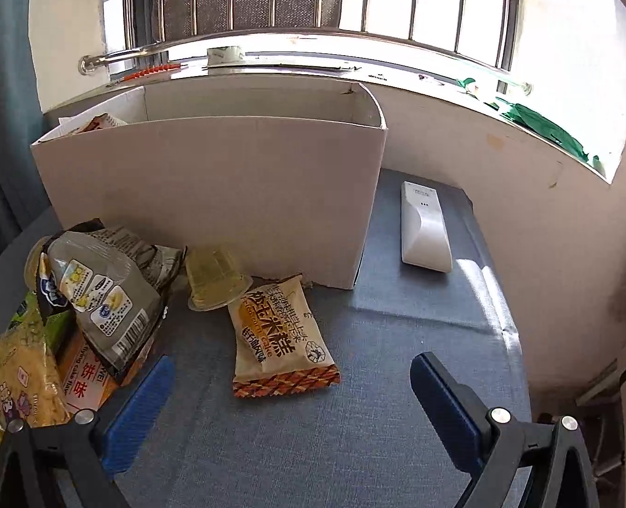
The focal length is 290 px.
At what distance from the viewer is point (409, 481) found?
0.110 m

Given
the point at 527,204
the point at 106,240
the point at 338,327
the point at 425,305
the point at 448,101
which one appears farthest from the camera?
the point at 527,204

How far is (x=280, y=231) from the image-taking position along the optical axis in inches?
7.12

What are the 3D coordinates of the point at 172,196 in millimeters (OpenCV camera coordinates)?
(-91, -39, 168)

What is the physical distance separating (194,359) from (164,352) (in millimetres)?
22

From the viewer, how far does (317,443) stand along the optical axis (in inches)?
5.00

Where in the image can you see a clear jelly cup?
[216,280]

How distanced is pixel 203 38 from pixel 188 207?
828 millimetres

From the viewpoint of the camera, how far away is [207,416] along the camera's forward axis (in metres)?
0.130

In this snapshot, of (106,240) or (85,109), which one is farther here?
(85,109)

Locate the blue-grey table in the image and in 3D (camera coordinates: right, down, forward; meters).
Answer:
[342, 464], at (0.018, 0.108, 0.119)

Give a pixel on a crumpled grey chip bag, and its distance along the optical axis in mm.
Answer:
(105, 287), 124 mm

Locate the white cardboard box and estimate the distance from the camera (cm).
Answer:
(211, 195), 16.5 cm

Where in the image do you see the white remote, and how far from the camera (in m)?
(425,227), 0.236 m

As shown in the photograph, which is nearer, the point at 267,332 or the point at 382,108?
the point at 267,332

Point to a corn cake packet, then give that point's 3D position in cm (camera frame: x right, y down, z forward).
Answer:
(279,338), at (-1.9, 4.7, 15.4)

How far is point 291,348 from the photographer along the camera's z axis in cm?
15.2

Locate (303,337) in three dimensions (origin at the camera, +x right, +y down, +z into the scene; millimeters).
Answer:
(-5, 48, 158)

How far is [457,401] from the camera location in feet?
0.239

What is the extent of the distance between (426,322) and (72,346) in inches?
9.82

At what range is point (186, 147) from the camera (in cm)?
14.4

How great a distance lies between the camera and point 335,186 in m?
0.155

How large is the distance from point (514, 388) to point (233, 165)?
23.9 centimetres
